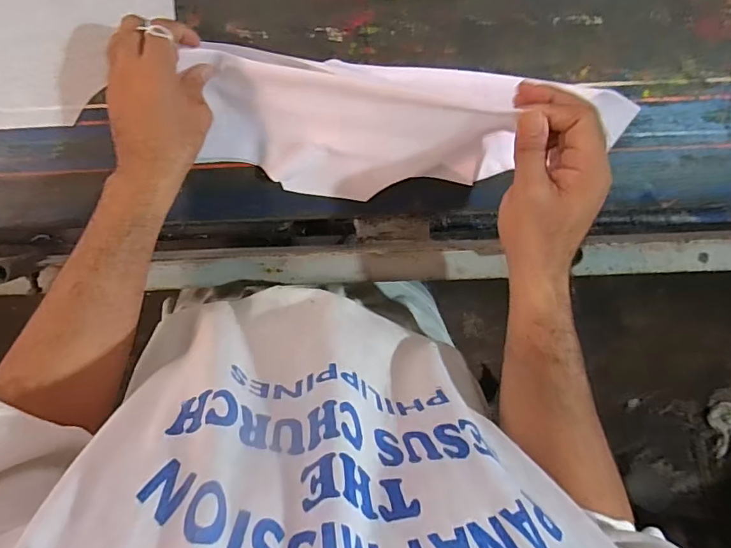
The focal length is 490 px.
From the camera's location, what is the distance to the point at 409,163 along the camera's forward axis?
0.451 meters

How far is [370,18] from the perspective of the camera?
0.447 metres

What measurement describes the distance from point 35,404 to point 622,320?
5.094 ft

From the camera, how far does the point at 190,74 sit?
42.8 centimetres

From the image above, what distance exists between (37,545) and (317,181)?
1.172ft

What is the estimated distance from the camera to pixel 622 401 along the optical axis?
5.245 feet

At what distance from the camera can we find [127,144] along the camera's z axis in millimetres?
385

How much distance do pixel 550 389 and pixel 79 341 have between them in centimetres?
35.9

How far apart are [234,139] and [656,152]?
41.4cm

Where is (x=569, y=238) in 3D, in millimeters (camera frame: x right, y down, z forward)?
(144, -27, 359)

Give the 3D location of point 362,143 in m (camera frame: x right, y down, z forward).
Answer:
(-0.004, -0.123, 0.448)

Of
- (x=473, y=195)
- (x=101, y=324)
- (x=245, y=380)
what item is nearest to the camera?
(x=245, y=380)

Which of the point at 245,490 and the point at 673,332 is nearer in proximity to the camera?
the point at 245,490

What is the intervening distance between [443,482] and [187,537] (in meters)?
0.134

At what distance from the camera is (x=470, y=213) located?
0.499m

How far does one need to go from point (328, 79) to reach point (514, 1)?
19.0 centimetres

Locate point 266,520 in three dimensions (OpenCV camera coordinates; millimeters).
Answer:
(-45, 107, 219)

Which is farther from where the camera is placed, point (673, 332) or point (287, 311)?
point (673, 332)

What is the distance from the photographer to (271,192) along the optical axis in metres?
0.483

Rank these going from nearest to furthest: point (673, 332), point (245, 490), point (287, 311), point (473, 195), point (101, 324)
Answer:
1. point (245, 490)
2. point (101, 324)
3. point (287, 311)
4. point (473, 195)
5. point (673, 332)

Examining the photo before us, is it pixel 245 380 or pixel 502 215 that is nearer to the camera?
pixel 245 380

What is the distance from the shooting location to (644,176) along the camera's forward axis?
0.505 metres

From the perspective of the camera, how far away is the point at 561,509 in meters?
0.303
